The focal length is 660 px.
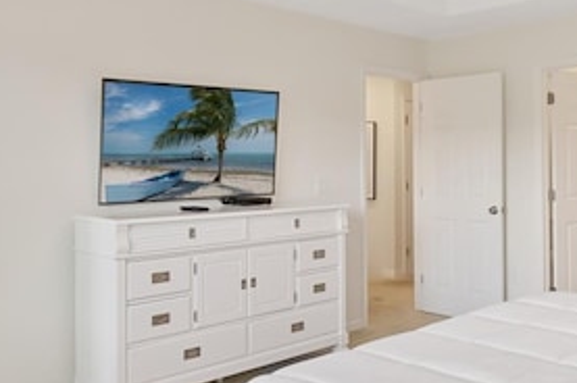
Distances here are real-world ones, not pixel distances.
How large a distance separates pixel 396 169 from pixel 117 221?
473 cm

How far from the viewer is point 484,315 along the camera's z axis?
2686mm

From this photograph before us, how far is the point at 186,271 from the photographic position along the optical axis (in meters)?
3.47

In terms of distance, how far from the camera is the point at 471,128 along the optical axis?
17.1ft

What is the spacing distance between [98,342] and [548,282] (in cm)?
330

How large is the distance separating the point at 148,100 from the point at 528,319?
7.62 feet

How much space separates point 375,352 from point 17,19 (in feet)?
7.92

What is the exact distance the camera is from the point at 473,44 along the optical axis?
5.32m

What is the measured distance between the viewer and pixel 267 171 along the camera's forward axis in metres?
4.41

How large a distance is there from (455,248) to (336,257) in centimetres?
156

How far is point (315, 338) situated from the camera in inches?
162

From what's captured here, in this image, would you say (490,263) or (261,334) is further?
(490,263)

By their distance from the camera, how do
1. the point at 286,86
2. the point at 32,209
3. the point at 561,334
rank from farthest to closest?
the point at 286,86 > the point at 32,209 > the point at 561,334

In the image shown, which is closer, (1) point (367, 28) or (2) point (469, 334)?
(2) point (469, 334)

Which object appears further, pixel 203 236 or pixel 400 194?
pixel 400 194

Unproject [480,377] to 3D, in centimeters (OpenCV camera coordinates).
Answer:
(57, 55, 194)

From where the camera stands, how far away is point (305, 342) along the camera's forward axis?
4.06 meters

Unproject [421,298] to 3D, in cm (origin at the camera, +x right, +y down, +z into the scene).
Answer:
(115, 91, 564)

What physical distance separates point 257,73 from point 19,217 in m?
1.77

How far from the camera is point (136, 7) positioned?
3.75 m

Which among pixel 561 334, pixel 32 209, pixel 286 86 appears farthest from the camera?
pixel 286 86

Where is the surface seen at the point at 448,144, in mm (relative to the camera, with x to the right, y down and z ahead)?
(1324, -387, 5392)

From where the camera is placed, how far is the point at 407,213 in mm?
7508
